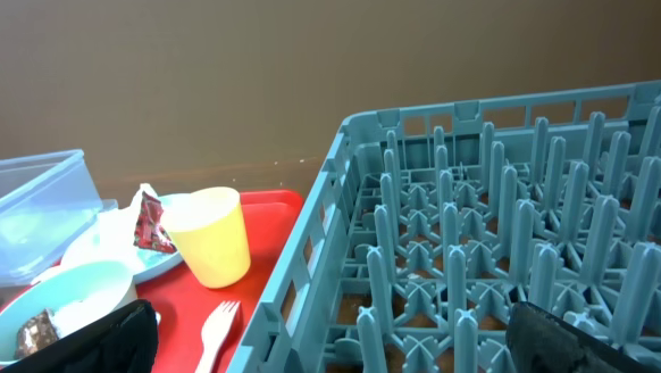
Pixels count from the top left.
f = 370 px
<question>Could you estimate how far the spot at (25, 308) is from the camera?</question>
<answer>Looks like 34.7 cm.</answer>
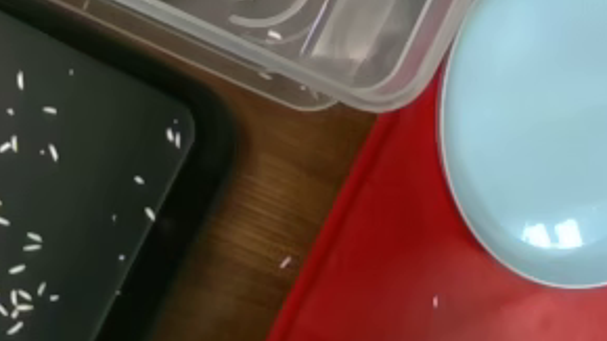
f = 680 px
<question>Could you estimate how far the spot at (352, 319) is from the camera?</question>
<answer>Looks like 33.4 cm.</answer>
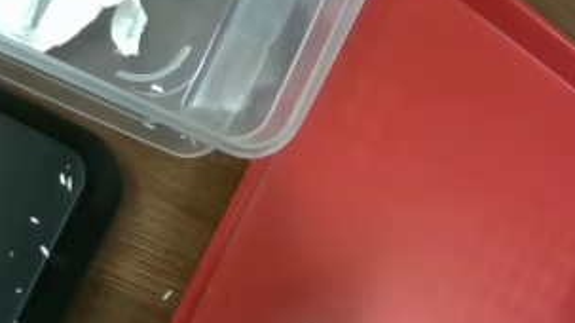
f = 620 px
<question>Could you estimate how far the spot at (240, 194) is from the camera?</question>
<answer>Looks like 32.1 cm.</answer>
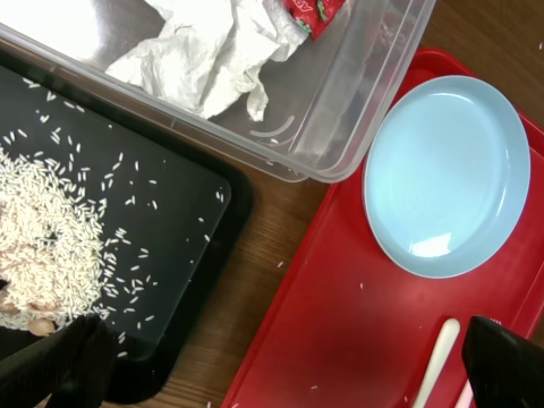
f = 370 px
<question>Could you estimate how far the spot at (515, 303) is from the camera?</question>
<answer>Looks like 39.6 cm.</answer>
